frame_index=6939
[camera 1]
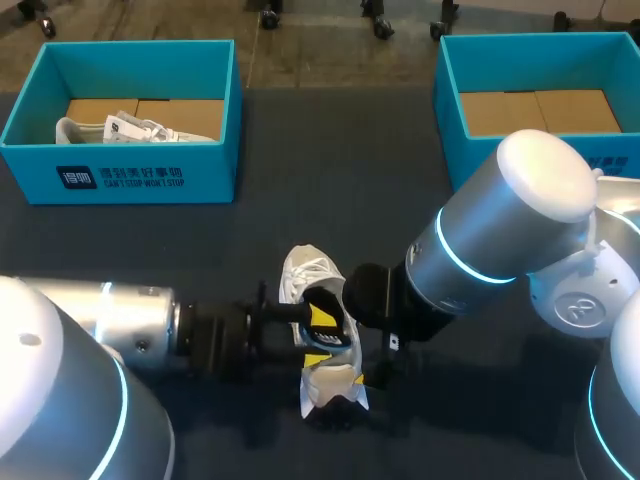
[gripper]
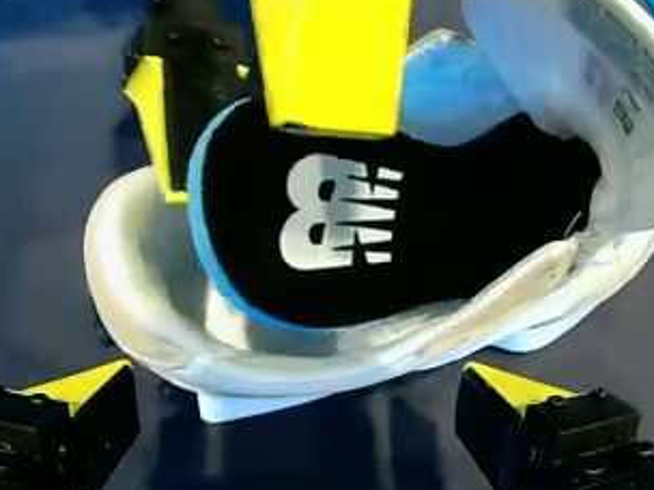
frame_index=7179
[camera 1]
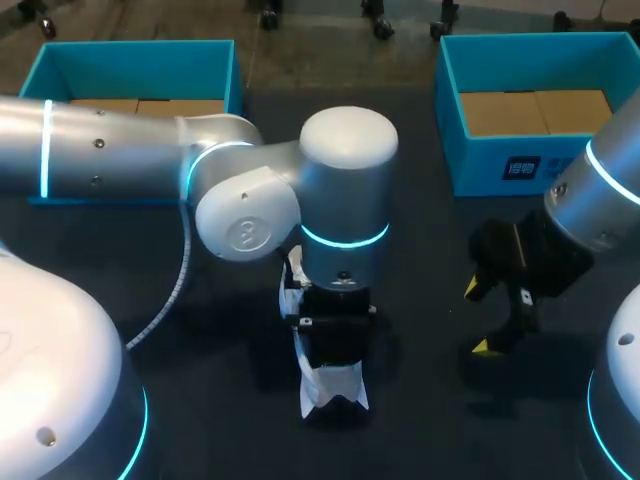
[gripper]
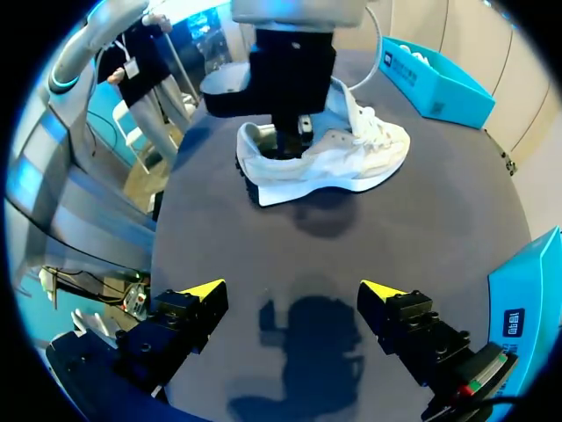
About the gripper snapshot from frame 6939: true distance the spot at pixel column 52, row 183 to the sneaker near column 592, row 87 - 259 mm
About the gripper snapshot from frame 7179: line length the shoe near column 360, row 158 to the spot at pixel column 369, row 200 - 74 mm
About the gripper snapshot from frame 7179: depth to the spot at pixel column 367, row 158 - 239 mm
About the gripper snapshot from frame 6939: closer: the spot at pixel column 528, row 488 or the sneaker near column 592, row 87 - the spot at pixel column 528, row 488
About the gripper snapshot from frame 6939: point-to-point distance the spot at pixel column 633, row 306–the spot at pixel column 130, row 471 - 280 mm
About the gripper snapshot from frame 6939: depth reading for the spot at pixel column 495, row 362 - 206 mm
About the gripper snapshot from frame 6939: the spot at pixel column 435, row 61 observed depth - 124 mm
